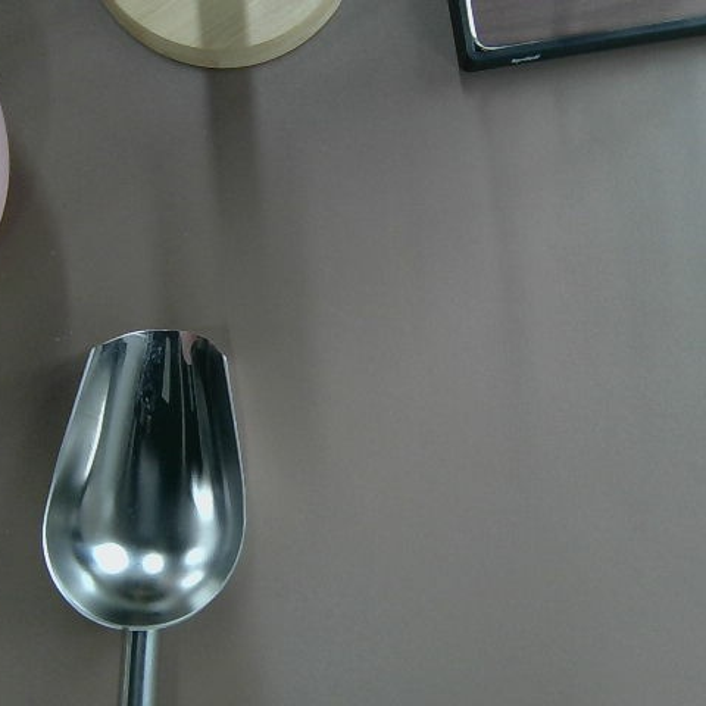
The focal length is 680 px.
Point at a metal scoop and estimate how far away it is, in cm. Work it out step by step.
Pixel: (146, 514)
Edge pixels: (44, 518), (243, 518)
Apparent span = 243 - 44 = 199 px
Physical span ≈ 9.8 cm
Depth = focal length × physical span / apparent span = 680 × 9.8 / 199 = 33.5 cm
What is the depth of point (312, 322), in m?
0.38
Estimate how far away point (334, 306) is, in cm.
38.2
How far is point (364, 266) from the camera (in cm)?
38.2
